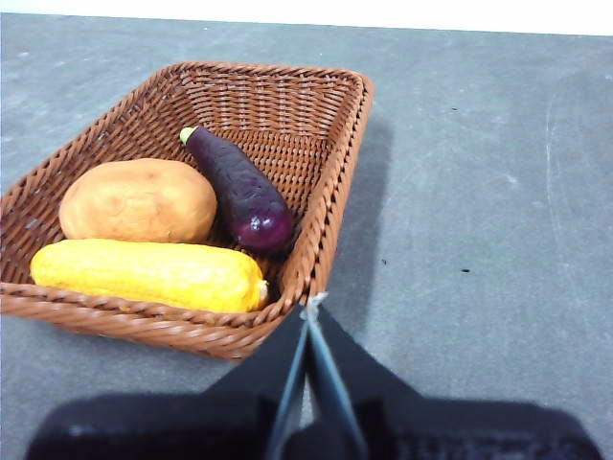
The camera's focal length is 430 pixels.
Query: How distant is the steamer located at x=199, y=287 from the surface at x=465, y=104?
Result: No steamer in view, so I can't say.
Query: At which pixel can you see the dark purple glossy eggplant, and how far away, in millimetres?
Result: x=238, y=186, 268 mm
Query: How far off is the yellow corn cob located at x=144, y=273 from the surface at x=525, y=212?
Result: roughly 272 mm
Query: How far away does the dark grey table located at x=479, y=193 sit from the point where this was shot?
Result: roughly 349 mm
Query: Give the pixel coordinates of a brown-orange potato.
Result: x=140, y=200
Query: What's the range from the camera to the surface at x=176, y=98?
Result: roughly 392 mm
